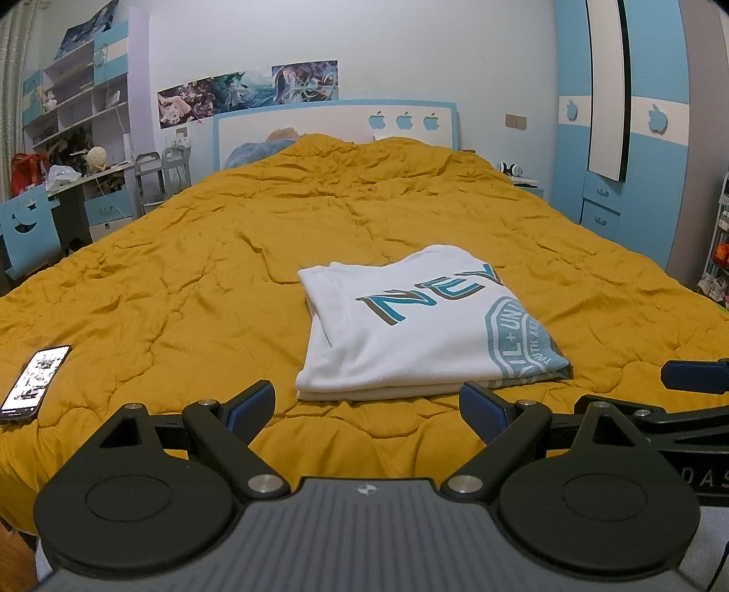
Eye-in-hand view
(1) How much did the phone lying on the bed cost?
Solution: I can't tell what the phone cost from a photo.
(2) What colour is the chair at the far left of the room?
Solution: The chair at the far left is light blue.
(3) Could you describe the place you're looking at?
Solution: This looks like a bedroom, with a large bed under a mustard-yellow cover and a folded white cloth with lettering in the middle. A phone lies on the left side of the bed. There are blue and white cupboards on the right, a desk with shelves on the left, and colourful posters on the back wall.
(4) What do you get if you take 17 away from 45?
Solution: It's 28.
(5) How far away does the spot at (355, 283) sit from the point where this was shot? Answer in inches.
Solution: 17.2 inches
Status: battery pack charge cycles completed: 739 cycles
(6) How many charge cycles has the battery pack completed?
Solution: 739 cycles
